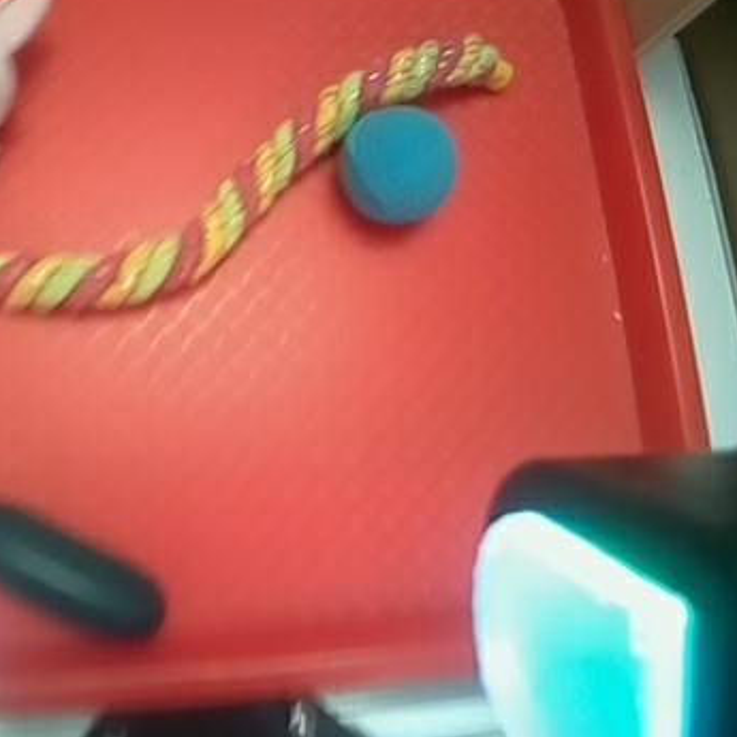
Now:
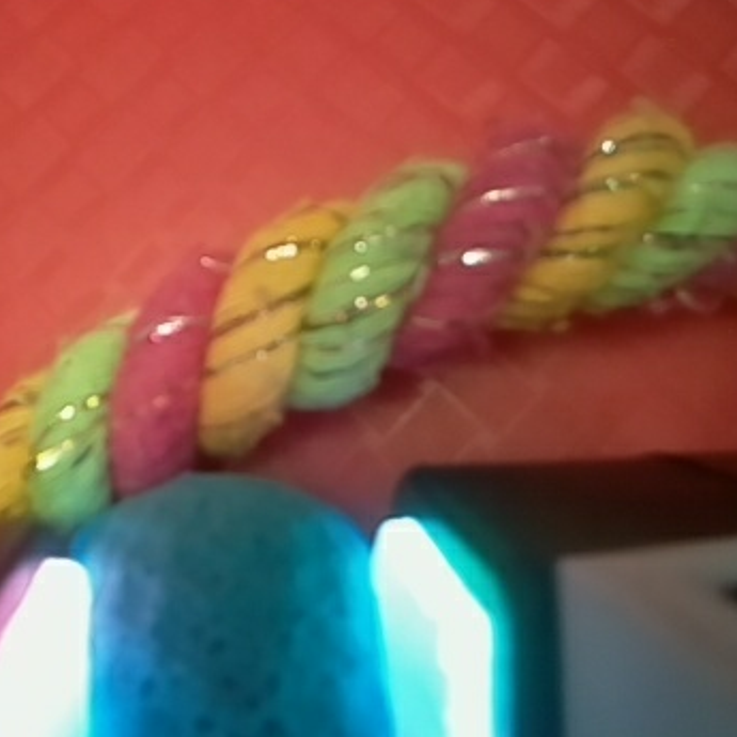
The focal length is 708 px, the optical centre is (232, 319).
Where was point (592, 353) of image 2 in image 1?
[461, 107]
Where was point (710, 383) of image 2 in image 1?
[490, 115]
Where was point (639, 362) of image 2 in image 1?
[472, 109]
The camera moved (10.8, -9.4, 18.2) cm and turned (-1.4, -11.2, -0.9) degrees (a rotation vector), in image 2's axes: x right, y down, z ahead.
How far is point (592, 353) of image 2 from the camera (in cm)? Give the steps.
In image 1: (461, 107)
Lens distortion: small
With the camera's turn undone = (461, 107) rotated by (1.4, 11.2, 0.9) degrees = (633, 73)
Disparity in y = 73 - 353 = -280 px
Pixels from centre = 73 - 319 = -246 px
Depth = (focal length * move down - pixels from centre * move ahead) / disparity = (708 * (-9.4) - (-246) * 18.2) / (-280) = (-6655.2 - (-4477.2)) / (-280) = -2178 / (-280) = 7.8 cm
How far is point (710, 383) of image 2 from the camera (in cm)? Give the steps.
In image 1: (490, 115)
Lens distortion: too large to triangulate
Estimated depth ~ 7.1 cm
